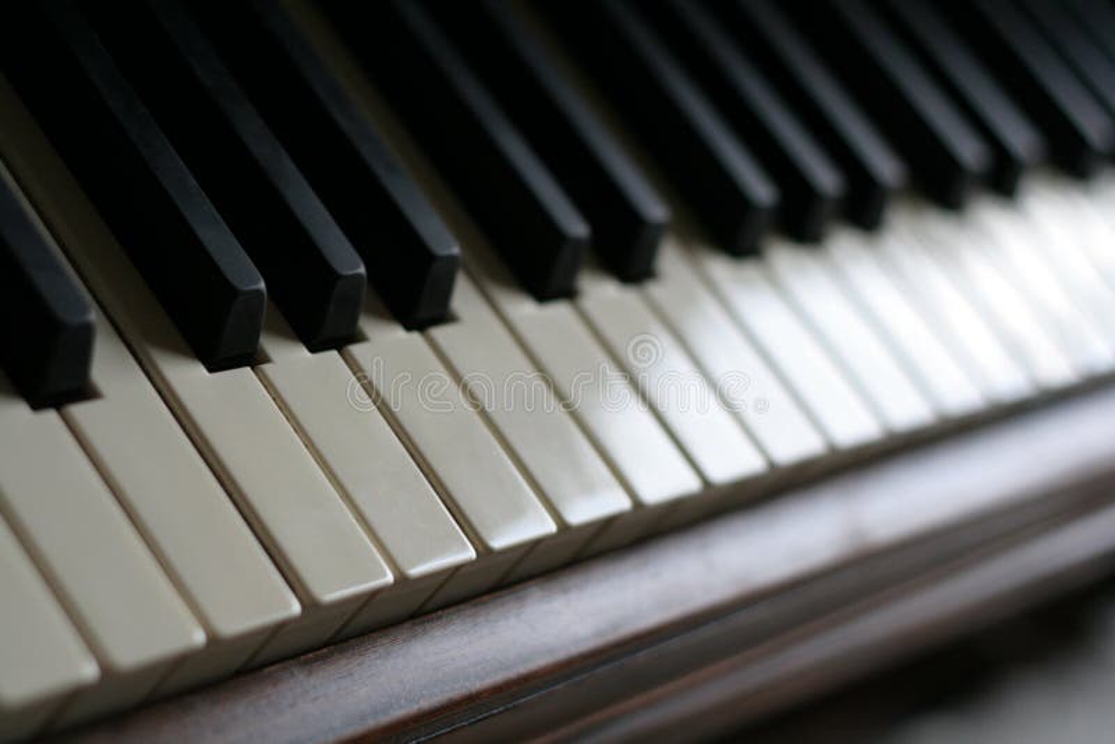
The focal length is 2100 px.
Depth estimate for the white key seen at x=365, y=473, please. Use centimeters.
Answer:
35.5 cm or so.
